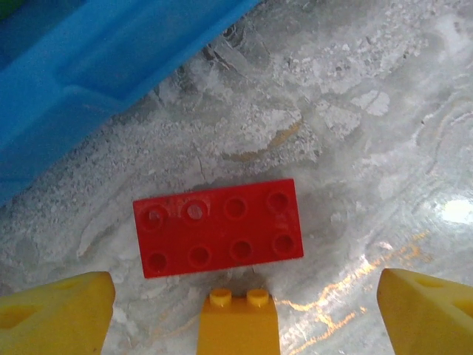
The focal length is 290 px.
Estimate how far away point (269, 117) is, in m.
0.130
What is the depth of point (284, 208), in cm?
11.2
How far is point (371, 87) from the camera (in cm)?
13.0
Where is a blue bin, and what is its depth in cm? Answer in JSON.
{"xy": [79, 59], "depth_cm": 7.6}
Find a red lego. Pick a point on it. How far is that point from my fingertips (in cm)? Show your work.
Where the fingertips would meet: at (244, 287), depth ~ 9.3 cm
Red lego: at (229, 227), depth ~ 11.2 cm
Ahead = object depth - fingertip depth = 11.2 - 9.3 = 1.9 cm
Right of the fingertips ~ -0.5 cm
Down from the fingertips ~ -1.6 cm
Total distance = sqrt(ahead**2 + right**2 + down**2) = sqrt(1.9**2 + (-0.5)**2 + (-1.6)**2) = 2.5 cm
